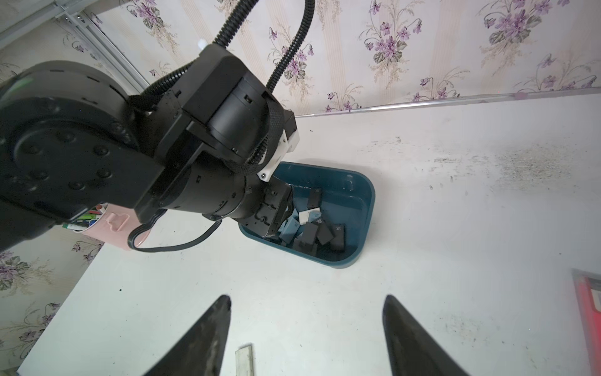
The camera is 15 inches above the table.
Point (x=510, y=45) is 3 inches above the table.
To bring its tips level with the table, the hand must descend 11 inches.
